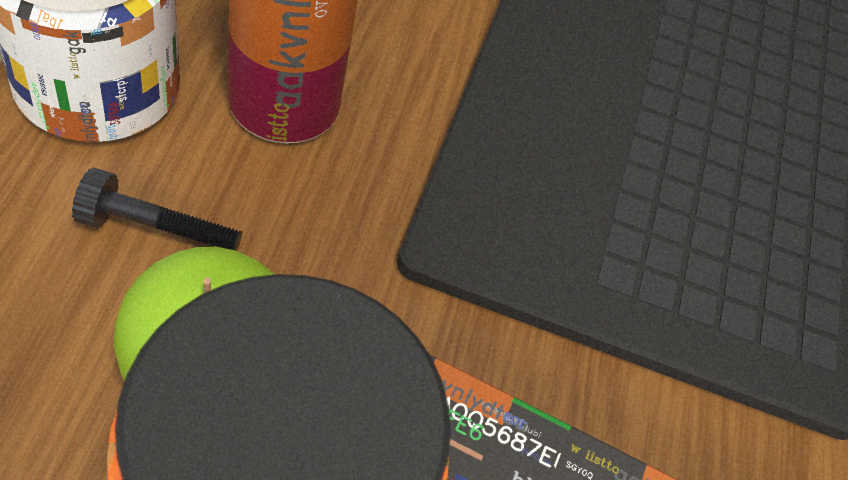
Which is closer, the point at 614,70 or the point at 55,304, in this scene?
the point at 55,304

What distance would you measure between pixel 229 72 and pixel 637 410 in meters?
0.232

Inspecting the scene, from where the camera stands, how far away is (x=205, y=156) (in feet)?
1.394

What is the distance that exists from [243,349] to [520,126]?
26.6 cm

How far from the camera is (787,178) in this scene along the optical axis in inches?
18.36

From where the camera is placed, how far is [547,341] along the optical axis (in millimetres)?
405

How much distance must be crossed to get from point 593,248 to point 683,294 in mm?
44

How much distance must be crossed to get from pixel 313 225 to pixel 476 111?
10.1cm

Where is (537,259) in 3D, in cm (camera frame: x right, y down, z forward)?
(5.0, 0.9, 41.3)

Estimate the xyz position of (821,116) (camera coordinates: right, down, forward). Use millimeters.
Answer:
(211, -66, 495)

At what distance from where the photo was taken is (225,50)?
46.1 cm

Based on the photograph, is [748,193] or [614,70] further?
[614,70]

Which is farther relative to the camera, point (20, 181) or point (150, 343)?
point (20, 181)

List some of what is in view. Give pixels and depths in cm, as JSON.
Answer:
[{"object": "laptop", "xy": [658, 191], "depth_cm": 44.7}]

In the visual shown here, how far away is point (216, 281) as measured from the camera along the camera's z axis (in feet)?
1.061

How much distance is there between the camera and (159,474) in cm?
19.7

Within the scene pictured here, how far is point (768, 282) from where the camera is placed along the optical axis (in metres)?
0.429

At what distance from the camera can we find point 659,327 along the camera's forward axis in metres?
0.405
